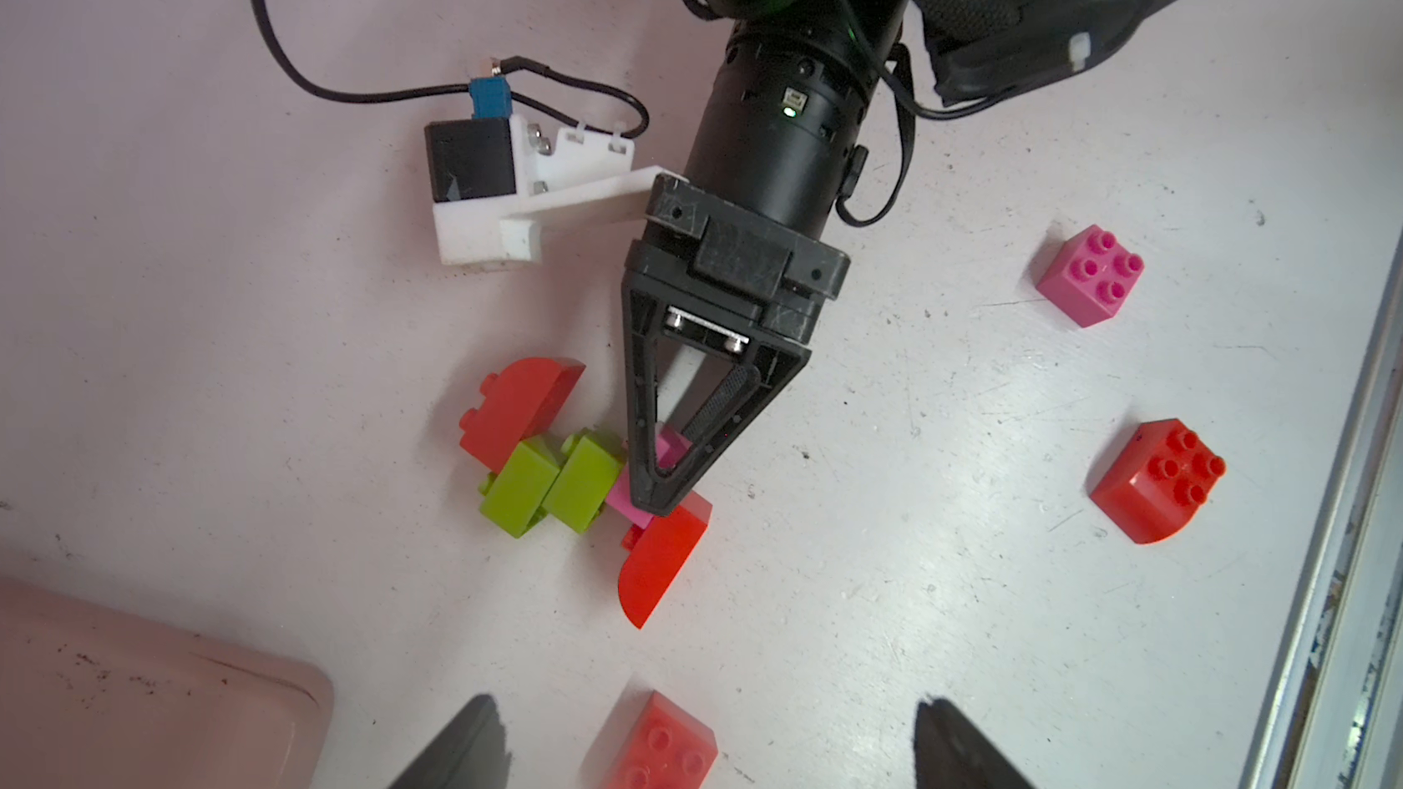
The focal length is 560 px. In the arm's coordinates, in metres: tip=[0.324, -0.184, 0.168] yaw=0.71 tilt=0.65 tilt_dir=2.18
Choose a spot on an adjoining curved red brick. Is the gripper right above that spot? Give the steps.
Adjoining curved red brick: at (663, 566)
Going straight down, the gripper lands at: (674, 601)
Error right in the picture: about -0.005 m
Error up in the picture: about 0.015 m
Picture right, in the arm's axes = (cos(yaw), sin(yaw)) = (cos(0.71), sin(0.71)) = (0.758, 0.652)
Picture up, in the arm's axes = (-sin(yaw), cos(yaw)) = (-0.652, 0.758)
Move = error right * picture right + error up * picture up = -0.005 * (0.758, 0.652) + 0.015 * (-0.652, 0.758) = (-0.014, 0.008) m
Goal = tip + move = (0.324, -0.184) + (-0.014, 0.008) = (0.310, -0.176) m
Distance to move = sqrt((-0.014)^2 + 0.008^2) = 0.016 m
Lined up (within 0.02 m)? 0.016 < 0.02, so yes
